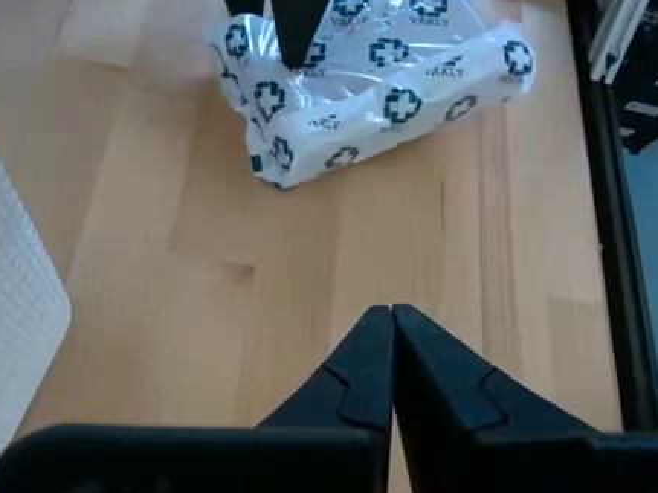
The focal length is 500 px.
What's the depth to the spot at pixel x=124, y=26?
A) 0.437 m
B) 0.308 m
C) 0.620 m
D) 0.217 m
B) 0.308 m
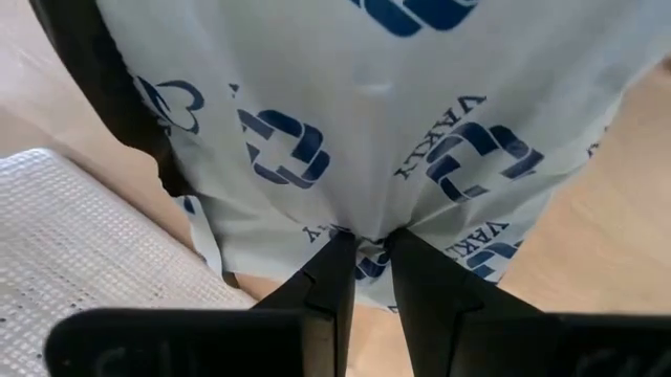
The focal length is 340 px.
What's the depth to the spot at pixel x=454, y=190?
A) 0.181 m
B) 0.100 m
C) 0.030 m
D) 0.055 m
B) 0.100 m
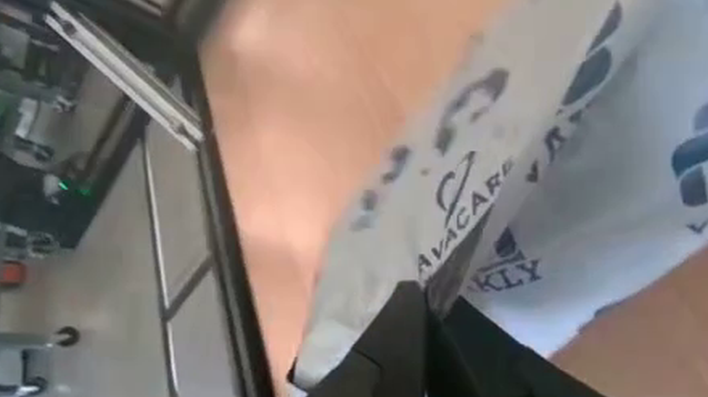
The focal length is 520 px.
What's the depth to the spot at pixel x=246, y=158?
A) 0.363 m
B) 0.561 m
A) 0.363 m
